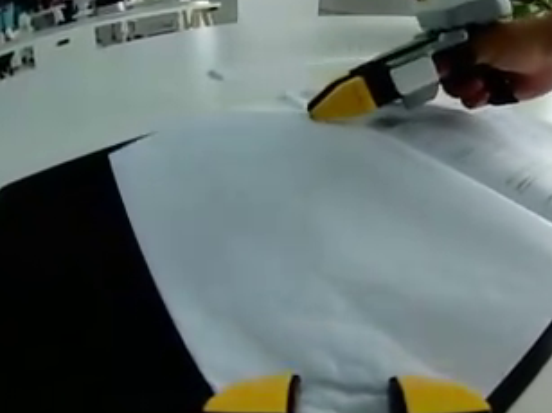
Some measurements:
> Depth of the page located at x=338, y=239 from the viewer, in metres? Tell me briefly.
The distance from the camera to the page located at x=338, y=239 is 0.185 metres.
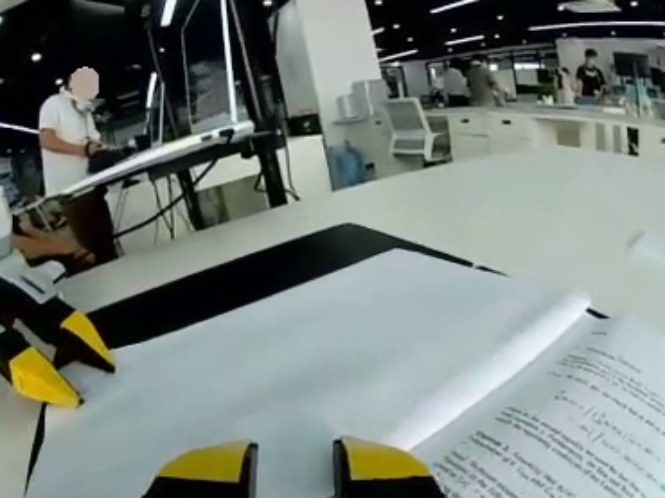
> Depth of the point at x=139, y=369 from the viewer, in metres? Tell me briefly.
The distance from the camera to the point at x=139, y=369 is 0.204 metres.
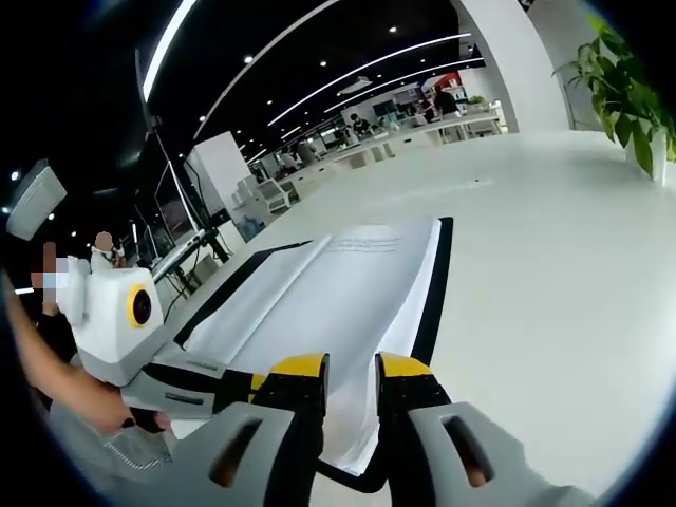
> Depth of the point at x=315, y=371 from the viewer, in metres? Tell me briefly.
The distance from the camera to the point at x=315, y=371 is 0.084 metres.
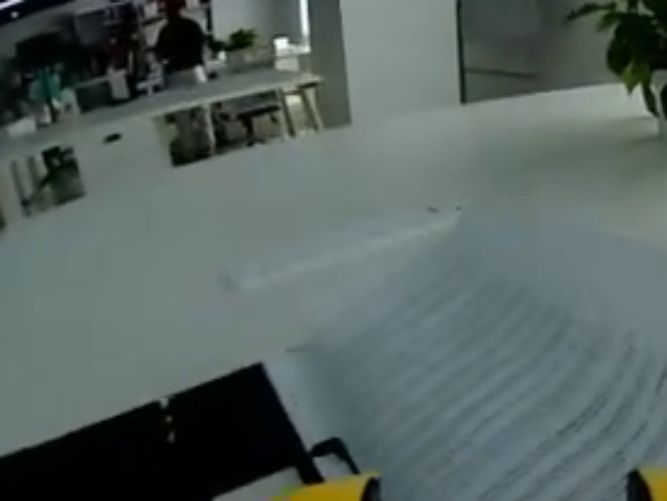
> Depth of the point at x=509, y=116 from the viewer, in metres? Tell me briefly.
The distance from the camera to the point at x=509, y=116 is 1.002 metres.
